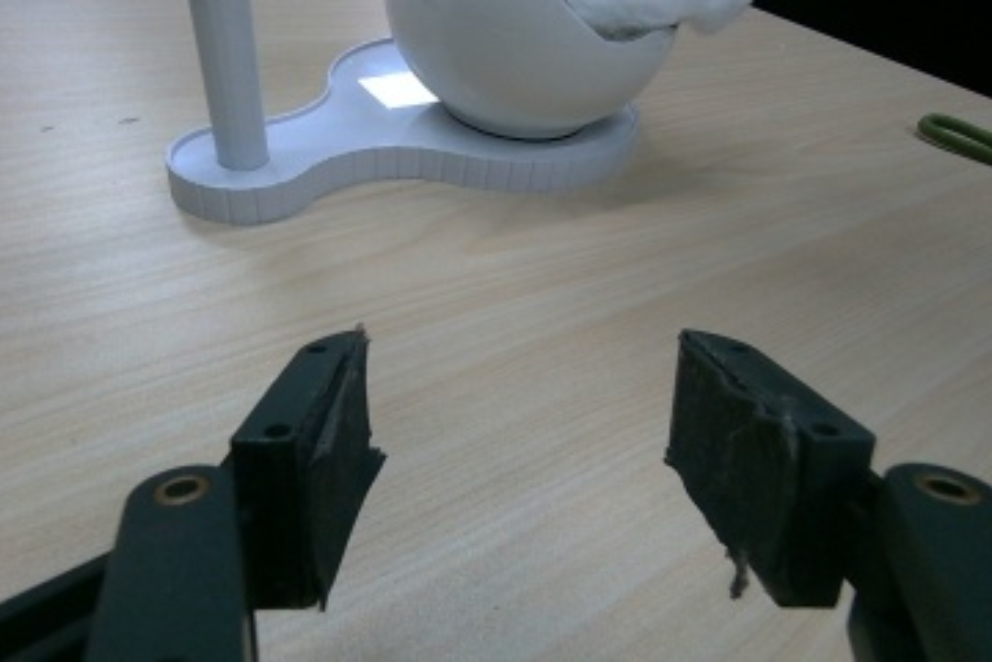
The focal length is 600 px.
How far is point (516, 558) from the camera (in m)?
0.14
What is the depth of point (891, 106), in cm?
44.3
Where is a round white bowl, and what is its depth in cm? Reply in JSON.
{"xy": [516, 67], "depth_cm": 23.7}
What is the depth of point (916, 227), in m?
0.30
